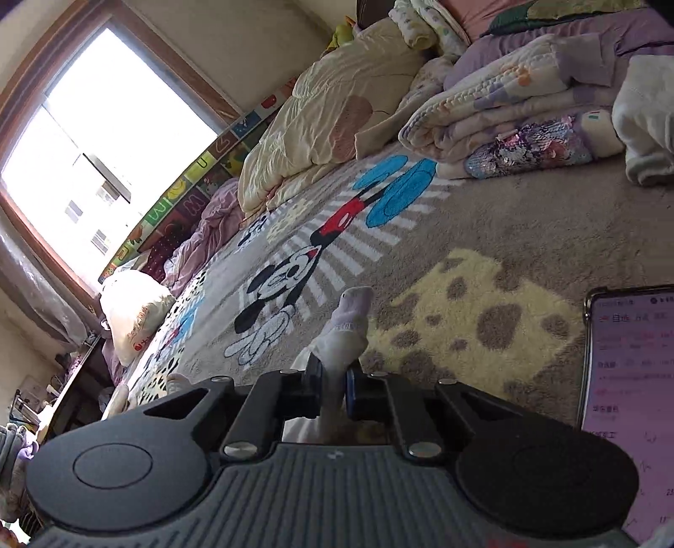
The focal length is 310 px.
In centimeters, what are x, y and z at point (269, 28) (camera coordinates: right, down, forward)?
(-37.3, -149.6, 135.2)

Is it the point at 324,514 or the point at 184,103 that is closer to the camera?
the point at 324,514

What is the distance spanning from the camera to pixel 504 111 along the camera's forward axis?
0.217m

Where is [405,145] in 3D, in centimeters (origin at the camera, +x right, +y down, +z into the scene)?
(8.0, -15.2, 31.4)

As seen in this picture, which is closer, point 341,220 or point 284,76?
point 341,220

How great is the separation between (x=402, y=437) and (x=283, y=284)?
15.15 inches

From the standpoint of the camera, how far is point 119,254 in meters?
1.545

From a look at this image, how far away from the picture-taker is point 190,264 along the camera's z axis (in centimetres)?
126.6

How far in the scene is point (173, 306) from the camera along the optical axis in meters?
1.084

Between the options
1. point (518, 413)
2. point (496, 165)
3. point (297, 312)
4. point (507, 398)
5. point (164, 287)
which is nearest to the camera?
point (518, 413)

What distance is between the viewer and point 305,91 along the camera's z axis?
2.627 ft

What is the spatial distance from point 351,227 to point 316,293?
11.8 cm

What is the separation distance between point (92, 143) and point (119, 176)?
32.1 centimetres

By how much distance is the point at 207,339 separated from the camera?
1.679 feet

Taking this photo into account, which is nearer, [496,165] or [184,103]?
[496,165]

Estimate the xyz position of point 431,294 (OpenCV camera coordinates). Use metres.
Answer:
(0.071, 0.007, 0.219)

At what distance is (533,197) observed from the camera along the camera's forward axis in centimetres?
20.3

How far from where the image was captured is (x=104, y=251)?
1614mm

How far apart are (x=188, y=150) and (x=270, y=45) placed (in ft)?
2.599

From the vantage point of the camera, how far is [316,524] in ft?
0.125

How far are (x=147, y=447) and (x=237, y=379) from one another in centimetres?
30.6

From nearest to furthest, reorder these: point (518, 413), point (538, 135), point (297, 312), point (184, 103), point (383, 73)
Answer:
point (518, 413) → point (538, 135) → point (297, 312) → point (383, 73) → point (184, 103)

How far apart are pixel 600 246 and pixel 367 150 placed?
53.7 centimetres
